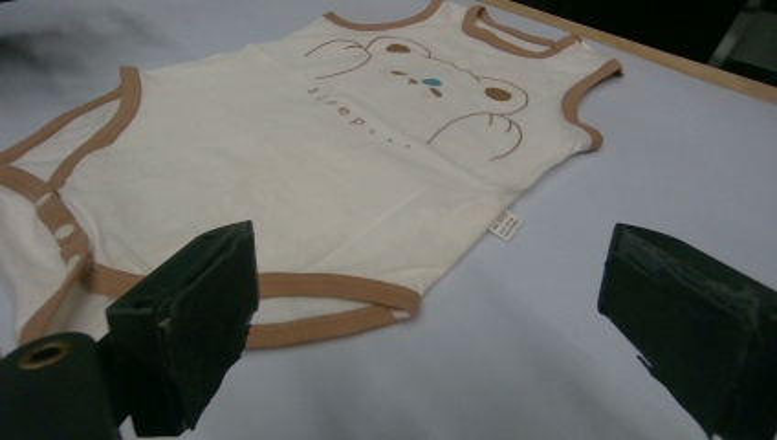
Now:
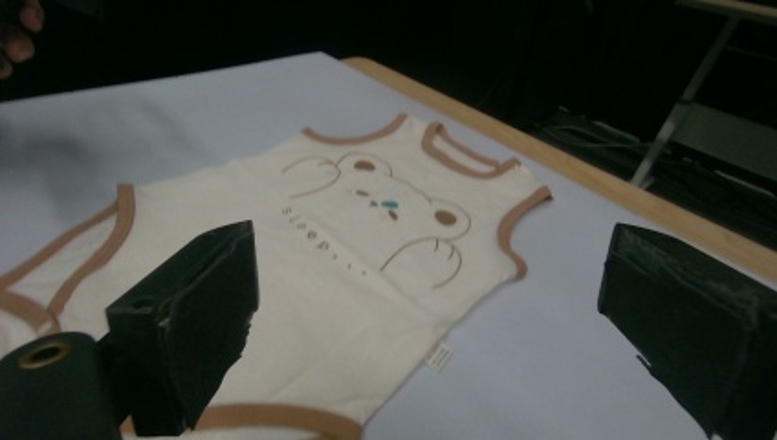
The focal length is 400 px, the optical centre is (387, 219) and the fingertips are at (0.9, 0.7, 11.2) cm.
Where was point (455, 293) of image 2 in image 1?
[519, 163]
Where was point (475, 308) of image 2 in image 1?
[545, 178]
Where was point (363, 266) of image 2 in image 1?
[406, 140]
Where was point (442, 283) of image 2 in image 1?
[502, 155]
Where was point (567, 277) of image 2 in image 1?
[651, 148]
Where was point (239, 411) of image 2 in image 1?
[271, 281]
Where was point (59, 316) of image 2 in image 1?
[60, 189]
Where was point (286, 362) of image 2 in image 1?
[324, 232]
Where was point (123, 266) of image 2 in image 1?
[131, 144]
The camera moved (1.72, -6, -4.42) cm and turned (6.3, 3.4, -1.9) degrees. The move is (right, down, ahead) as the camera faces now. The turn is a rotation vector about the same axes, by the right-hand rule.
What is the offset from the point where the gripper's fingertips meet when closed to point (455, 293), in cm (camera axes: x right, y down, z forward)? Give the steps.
In image 1: (519, 163)
Lens distortion: small
Without the rotation = (519, 163) rotated by (-6.3, -3.4, 1.9) degrees = (493, 212)
Parallax in y = 212 − 293 = -81 px
Pixels from centre = 212 − 219 = -7 px
Depth = (focal length × move down − pixels from centre × move ahead) ÷ parallax = (400 × (-6) − (-7) × (-4.42)) ÷ (-81) = (-2400 − 30.94) ÷ (-81) = -2430.94 ÷ (-81) = 30.0 cm
Right of the camera = (x − centre x) × depth ÷ focal length = (455 − 387) × 30.0 ÷ 400 = 5.1 cm
Down from the camera = (y − centre y) × depth ÷ focal length = (293 − 219) × 30.0 ÷ 400 = 5.5 cm
From the fingertips = (right, down, depth) − fingertips = (5.1, 5.5, 30.0) − (0.9, 0.7, 11.2) = (4.2, 4.8, 18.8) cm
Between the fingers? no
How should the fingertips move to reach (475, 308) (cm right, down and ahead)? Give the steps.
In image 1: (545, 178)
Lens distortion: small
Without the rotation = (545, 178) rotated by (-6.3, -3.4, 1.9) degrees = (518, 227)
Parallax in y = 227 − 308 = -81 px
Pixels from centre = 227 − 219 = 8 px
Depth = (focal length × move down − pixels from centre × move ahead) ÷ parallax = (400 × (-6) − 8 × (-4.42)) ÷ (-81) = (-2400 − (-35.36)) ÷ (-81) = -2364.64 ÷ (-81) = 29.2 cm
Right of the camera = (x − centre x) × depth ÷ focal length = (475 − 387) × 29.2 ÷ 400 = 6.4 cm
Down from the camera = (y − centre y) × depth ÷ focal length = (308 − 219) × 29.2 ÷ 400 = 6.5 cm
From the fingertips = (right, down, depth) − fingertips = (6.4, 6.5, 29.2) − (0.9, 0.7, 11.2) = (5.5, 5.8, 18.0) cm
Between the fingers? no
